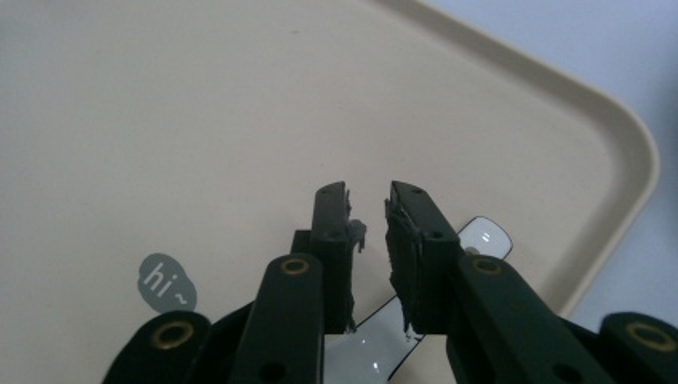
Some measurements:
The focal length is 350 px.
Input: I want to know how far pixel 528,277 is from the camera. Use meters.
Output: 0.127 meters
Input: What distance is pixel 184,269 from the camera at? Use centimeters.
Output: 14.3 centimeters
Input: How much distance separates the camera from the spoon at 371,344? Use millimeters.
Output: 122 millimeters
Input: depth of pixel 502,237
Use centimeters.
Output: 13.4 centimeters
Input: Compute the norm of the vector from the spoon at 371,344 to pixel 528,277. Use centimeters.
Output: 6.2 centimeters
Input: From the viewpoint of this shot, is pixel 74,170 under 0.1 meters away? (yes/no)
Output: no
